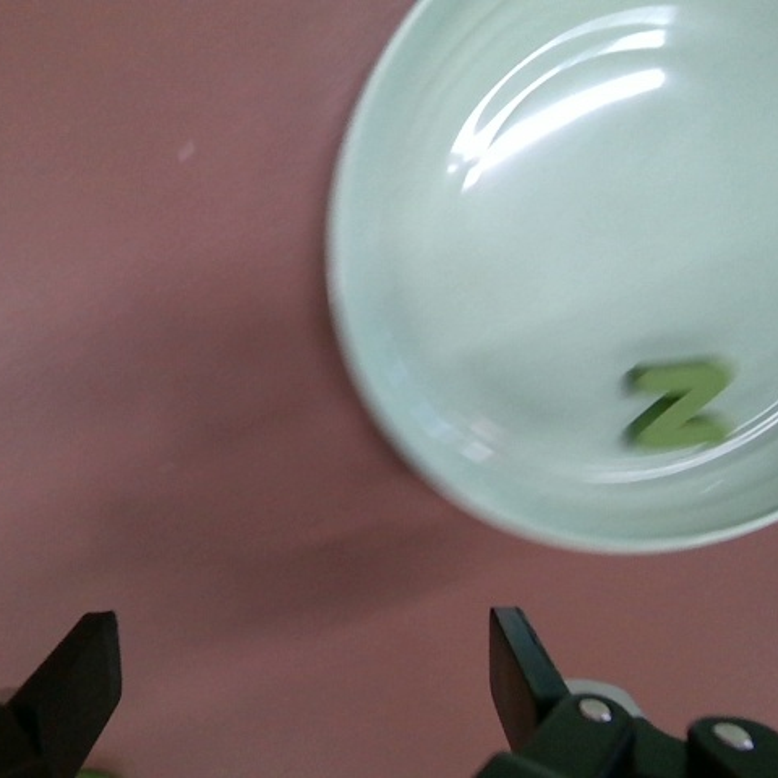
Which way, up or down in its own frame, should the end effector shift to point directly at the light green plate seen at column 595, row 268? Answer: Go up.
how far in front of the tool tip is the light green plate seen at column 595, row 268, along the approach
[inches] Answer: Still 2 in.
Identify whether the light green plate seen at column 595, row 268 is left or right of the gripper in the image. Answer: right
